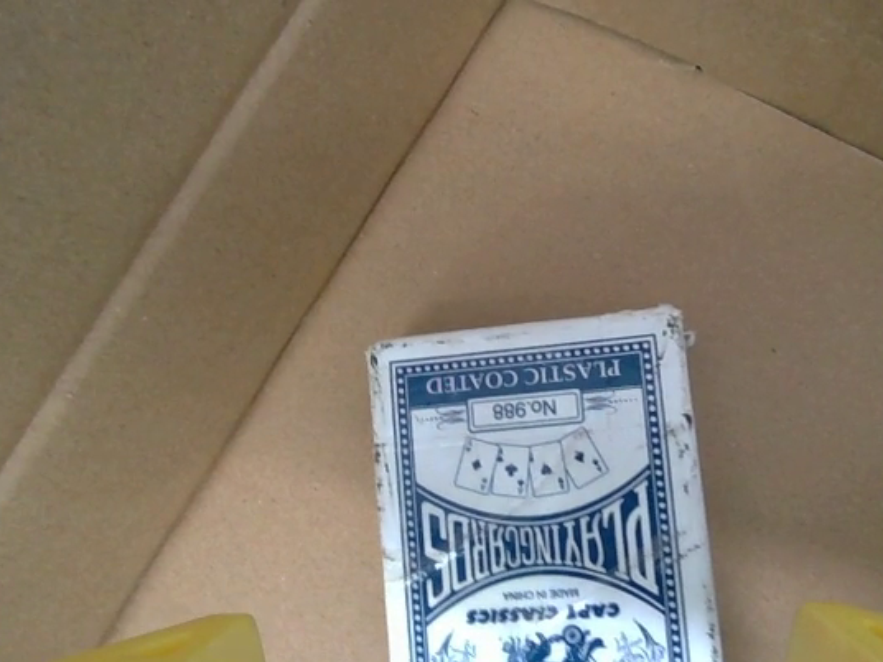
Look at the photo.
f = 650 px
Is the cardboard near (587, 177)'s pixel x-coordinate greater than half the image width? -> yes
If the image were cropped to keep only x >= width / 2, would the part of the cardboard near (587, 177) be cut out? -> no
